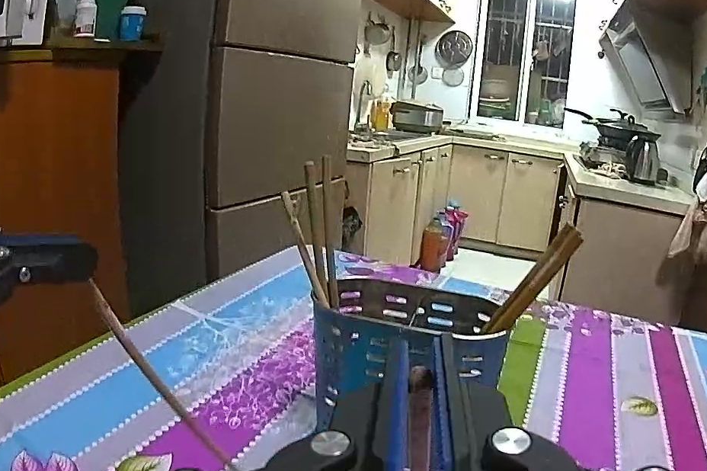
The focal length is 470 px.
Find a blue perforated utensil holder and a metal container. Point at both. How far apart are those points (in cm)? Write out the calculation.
Blue perforated utensil holder: at (437, 315), depth ≈ 39.6 cm
Metal container: at (411, 116), depth ≈ 310.6 cm
Gap in the image plane ≈ 91.0 cm
Depth gap = 310.6 - 39.6 = 271.0 cm
Straight-line distance = √(gap in the image plane² + depth gap²) = √(91.0² + 271.0²) = 285.9 cm
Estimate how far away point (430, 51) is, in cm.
349.3
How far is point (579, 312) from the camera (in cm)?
70.8
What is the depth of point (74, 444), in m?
0.307
